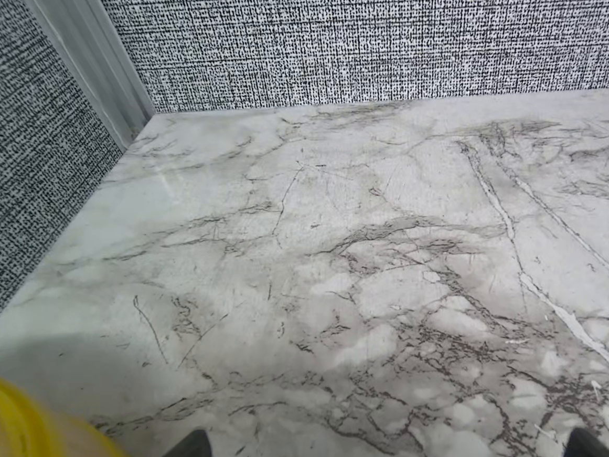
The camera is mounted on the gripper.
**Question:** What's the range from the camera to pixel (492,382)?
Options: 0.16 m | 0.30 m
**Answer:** 0.16 m

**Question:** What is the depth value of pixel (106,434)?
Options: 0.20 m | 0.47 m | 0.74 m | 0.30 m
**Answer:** 0.20 m

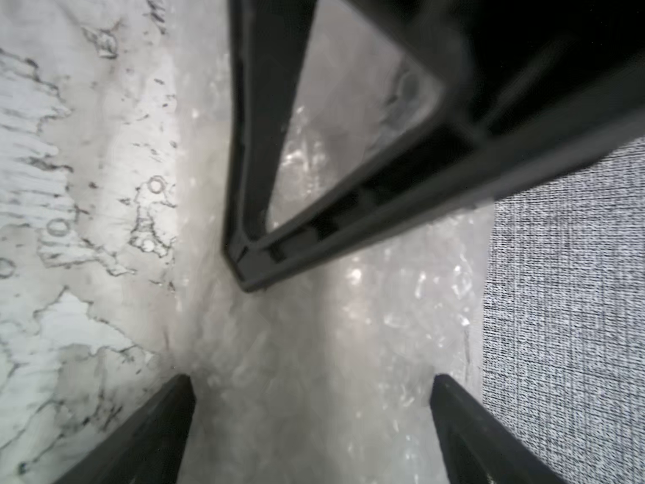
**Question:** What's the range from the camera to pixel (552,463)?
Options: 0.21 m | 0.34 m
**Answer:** 0.34 m

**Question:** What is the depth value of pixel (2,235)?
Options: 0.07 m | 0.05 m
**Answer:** 0.07 m

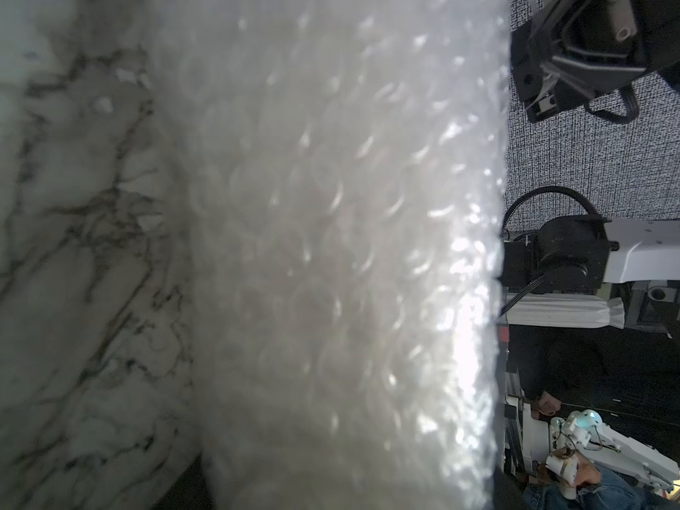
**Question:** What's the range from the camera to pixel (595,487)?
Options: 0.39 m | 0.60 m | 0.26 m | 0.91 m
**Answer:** 0.39 m

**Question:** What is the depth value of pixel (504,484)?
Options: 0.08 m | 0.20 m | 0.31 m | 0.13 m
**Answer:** 0.08 m

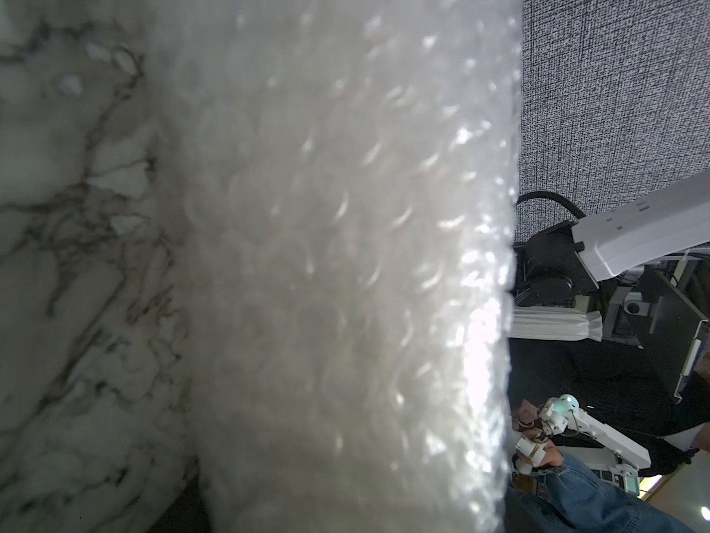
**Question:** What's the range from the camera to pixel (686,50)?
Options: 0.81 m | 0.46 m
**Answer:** 0.46 m

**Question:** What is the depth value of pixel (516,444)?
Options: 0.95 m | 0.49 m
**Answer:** 0.49 m

